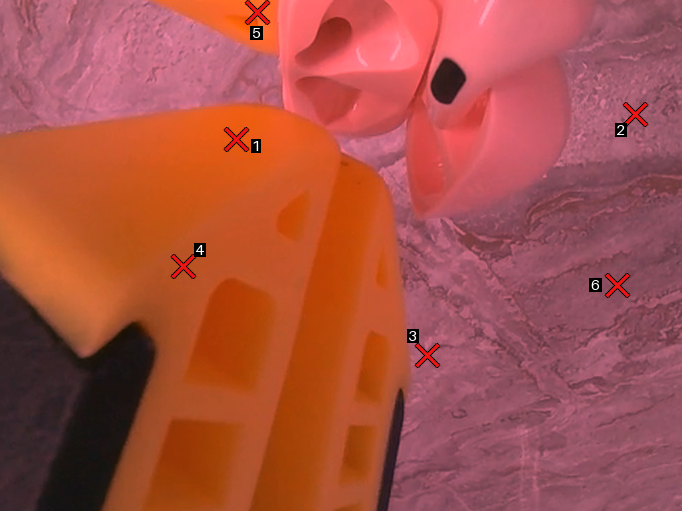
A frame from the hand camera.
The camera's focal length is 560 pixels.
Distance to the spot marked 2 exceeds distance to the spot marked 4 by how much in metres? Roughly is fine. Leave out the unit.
0.20
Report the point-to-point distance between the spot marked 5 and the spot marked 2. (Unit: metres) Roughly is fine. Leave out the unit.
0.23
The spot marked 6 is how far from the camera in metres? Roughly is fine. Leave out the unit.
0.32
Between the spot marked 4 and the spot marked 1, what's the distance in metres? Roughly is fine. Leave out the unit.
0.02
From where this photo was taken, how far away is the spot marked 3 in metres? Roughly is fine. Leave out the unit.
0.40
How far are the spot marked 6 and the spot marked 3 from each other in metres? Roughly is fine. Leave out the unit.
0.14
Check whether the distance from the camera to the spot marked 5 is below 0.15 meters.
Yes.
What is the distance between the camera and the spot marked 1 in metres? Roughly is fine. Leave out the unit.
0.06
